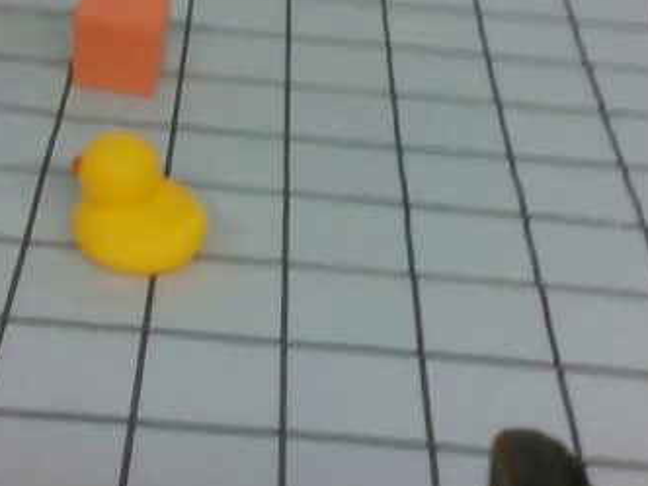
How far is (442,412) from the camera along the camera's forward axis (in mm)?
413

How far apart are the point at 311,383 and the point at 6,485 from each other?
0.109 meters

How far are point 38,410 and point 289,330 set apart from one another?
0.096 metres

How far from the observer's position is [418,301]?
0.452m

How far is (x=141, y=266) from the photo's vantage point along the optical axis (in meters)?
0.434

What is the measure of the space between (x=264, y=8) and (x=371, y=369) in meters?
0.248

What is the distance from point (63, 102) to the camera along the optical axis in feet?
1.692

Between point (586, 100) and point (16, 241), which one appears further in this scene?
point (586, 100)

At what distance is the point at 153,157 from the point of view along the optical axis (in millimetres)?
437

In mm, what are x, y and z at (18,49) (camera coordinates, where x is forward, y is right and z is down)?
(541, -143, -90)

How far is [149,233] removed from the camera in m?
0.433

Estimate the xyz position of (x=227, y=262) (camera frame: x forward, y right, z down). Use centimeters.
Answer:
(45.2, -3.7, 0.8)

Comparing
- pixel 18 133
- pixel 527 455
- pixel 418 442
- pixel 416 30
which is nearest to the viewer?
pixel 527 455

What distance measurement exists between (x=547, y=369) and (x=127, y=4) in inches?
9.50

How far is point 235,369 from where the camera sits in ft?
1.350

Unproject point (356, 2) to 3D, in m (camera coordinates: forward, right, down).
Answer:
(0.617, 0.017, -0.127)

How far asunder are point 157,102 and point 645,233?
0.219 m

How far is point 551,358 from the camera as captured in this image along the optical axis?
1.448ft

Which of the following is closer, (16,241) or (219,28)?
(16,241)

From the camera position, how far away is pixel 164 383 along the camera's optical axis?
40.2 centimetres

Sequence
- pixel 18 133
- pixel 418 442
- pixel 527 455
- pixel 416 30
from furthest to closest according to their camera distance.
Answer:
pixel 416 30
pixel 18 133
pixel 418 442
pixel 527 455

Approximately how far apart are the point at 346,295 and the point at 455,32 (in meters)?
0.214

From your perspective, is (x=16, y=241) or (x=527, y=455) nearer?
(x=527, y=455)
